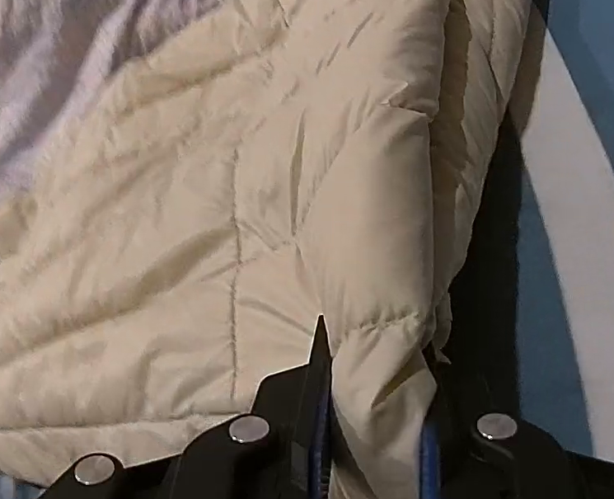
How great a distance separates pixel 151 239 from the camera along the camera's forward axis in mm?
202

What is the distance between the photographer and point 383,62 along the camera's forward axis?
0.135 metres

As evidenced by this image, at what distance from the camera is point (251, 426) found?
0.275 ft

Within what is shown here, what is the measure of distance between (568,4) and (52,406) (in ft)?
0.979

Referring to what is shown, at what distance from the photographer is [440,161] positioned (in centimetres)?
13.8

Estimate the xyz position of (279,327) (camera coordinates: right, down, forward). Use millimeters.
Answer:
(-8, 24, 152)

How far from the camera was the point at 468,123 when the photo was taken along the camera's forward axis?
0.148 metres

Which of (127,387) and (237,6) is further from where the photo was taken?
(237,6)

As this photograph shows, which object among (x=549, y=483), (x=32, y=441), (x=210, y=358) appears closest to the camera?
(x=549, y=483)

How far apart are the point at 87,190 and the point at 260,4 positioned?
0.140 meters

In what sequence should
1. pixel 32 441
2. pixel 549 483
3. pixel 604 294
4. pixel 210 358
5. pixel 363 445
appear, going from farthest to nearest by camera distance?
pixel 32 441
pixel 210 358
pixel 604 294
pixel 363 445
pixel 549 483

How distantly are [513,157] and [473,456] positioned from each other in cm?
12.8

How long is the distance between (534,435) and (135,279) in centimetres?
16.3

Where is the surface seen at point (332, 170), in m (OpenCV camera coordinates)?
(0.006, -0.020, 0.129)

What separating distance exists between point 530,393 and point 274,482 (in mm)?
93

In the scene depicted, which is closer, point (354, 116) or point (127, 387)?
point (354, 116)

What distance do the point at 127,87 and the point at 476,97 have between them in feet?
0.731

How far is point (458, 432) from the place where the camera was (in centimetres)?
8.1

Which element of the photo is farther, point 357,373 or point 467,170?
point 467,170

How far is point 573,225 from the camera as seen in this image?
0.147 metres

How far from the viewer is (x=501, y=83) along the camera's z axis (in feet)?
0.529

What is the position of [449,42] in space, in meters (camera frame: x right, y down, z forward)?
(0.048, -0.070, 0.158)

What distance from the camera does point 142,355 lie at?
7.02 inches
